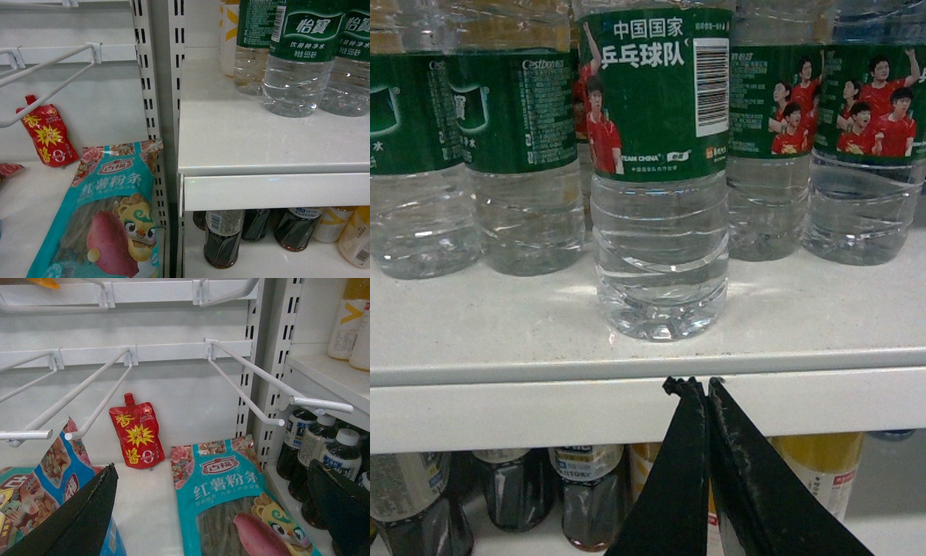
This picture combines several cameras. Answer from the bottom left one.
**Question:** Let me know the depth of the point at [120, 528].
a: 40.7 centimetres b: 28.2 centimetres
**Answer:** a

**Question:** Checking: how far is the point at [37, 345] from my camera right now?
a: 25.5 centimetres b: 16.1 centimetres c: 63.9 centimetres d: 40.4 centimetres
**Answer:** d

**Question:** what is distance of the sauce pouch seen at [136, 432] to the camera
a: 50.8 centimetres b: 28.8 centimetres
**Answer:** a

**Question:** Quick one: the point at [327, 390] nearer the lens than the point at [157, 473]?
a: No b: Yes
**Answer:** b

**Question:** Q: distance between the point at [327, 390] and the point at [293, 528]?
a: 44.8 centimetres b: 22.4 centimetres c: 11.2 centimetres d: 89.7 centimetres
**Answer:** b

**Question:** How far off is the point at [163, 295] from whoever took this picture?
a: 36.9 centimetres b: 230.5 centimetres c: 125.2 centimetres d: 68.0 centimetres
**Answer:** a

